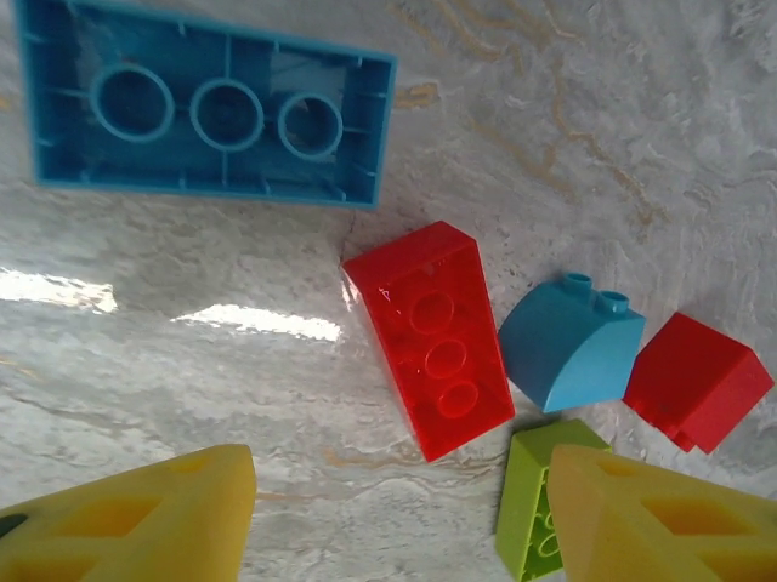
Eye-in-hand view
- Would sliding the blue sloped brick at (568,352) a little rightward in the image bring it nearer to the long red brick at (435,340)?
= no
- Dragging a cursor across the photo from the left edge to the right edge, which would it pass first, the long red brick at (435,340) or the blue sloped brick at (568,352)?
= the long red brick
